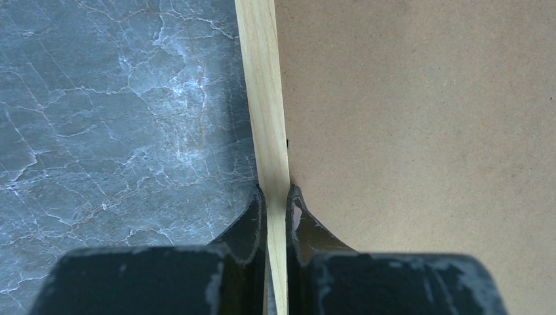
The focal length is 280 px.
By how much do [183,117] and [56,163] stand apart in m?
0.07

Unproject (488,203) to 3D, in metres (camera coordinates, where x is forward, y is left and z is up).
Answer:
(0.175, -0.129, -0.028)

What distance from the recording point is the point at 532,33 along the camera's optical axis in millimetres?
134

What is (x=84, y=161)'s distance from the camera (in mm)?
138

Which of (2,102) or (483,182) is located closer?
(2,102)

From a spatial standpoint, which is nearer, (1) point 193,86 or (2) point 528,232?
(1) point 193,86

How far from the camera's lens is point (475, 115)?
0.497ft

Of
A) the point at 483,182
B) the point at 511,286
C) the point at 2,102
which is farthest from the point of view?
the point at 511,286

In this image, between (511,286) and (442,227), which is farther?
(511,286)

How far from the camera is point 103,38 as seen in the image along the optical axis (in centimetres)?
11.8

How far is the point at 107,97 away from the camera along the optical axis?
0.419 ft

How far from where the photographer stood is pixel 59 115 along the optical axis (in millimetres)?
128

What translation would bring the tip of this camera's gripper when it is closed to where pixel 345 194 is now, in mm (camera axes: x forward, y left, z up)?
(10, -37, -2)

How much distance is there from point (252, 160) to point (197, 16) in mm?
71

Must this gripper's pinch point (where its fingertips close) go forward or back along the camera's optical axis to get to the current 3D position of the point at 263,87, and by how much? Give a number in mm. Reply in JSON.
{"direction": "back", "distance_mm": 27}

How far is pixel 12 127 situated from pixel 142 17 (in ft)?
0.26

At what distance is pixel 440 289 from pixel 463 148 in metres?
0.15

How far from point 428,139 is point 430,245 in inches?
2.84

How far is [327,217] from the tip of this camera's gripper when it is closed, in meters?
0.04

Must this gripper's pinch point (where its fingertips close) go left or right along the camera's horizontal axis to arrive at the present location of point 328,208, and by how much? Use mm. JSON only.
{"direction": "right", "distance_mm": 28}

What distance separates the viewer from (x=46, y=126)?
129mm

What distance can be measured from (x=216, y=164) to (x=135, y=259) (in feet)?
0.38

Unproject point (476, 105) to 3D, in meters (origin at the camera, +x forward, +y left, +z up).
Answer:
(0.149, -0.103, 0.028)

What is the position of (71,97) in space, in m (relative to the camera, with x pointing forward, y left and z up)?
(0.126, 0.094, 0.027)

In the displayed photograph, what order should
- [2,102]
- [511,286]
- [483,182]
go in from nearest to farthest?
[2,102], [483,182], [511,286]

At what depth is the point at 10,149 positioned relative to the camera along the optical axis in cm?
13.1

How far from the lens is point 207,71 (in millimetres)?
129
